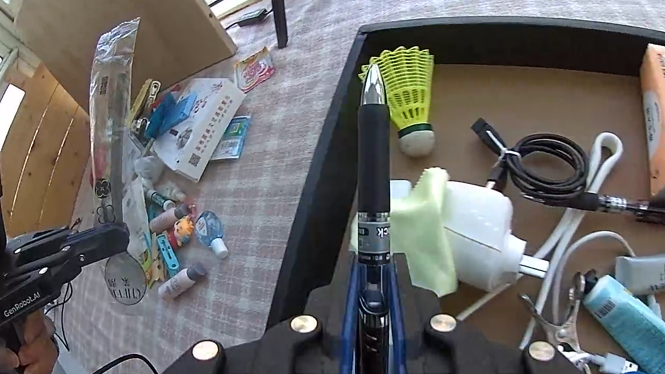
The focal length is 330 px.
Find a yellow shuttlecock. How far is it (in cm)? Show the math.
Pixel: (405, 69)
Opposite edges: (401, 47), (402, 150)
Span in the image = √((402 - 401)² + (150 - 47)²) = 103 px
Physical span ≈ 7.8 cm
Distance from the camera = focal length · physical span / span in the image = 330 · 7.8 / 103 = 25.0 cm
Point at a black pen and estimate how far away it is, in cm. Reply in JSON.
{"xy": [373, 114], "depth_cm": 11.2}
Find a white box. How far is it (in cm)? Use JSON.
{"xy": [186, 147], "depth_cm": 31.1}
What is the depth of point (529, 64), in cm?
24.1
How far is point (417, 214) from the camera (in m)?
0.17
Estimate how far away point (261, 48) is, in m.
0.41
